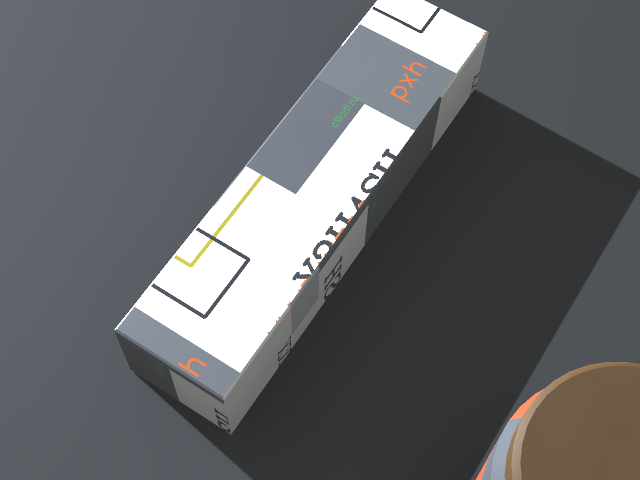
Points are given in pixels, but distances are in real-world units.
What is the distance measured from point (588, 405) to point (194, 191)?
0.677 ft

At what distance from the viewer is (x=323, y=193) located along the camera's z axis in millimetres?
389

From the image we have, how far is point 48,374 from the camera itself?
397 mm

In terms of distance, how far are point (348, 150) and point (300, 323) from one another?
68 mm

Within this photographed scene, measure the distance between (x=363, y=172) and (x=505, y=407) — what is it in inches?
4.08

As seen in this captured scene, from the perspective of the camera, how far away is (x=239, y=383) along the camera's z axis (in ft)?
1.18

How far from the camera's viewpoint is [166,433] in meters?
0.39

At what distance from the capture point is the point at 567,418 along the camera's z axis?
0.28 metres

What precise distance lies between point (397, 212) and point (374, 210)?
1.06 inches

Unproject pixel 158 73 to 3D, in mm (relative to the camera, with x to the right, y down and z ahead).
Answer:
(-72, -74, 463)

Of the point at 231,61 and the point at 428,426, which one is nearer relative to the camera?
the point at 428,426

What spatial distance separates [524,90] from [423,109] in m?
0.07

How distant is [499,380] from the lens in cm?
39.8

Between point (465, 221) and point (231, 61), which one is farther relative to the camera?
point (231, 61)

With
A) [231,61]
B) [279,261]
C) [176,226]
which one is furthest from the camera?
[231,61]

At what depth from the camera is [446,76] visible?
1.359ft

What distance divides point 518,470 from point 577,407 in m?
0.03

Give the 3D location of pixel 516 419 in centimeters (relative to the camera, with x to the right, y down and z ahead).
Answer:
(5.7, 5.2, 30.2)

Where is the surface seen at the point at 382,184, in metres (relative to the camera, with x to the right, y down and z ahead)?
(0.024, -0.021, 0.396)

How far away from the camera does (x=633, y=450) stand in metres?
0.28

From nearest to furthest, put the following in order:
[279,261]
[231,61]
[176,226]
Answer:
[279,261] < [176,226] < [231,61]

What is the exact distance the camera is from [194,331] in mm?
363

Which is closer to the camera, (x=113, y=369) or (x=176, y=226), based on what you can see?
(x=113, y=369)
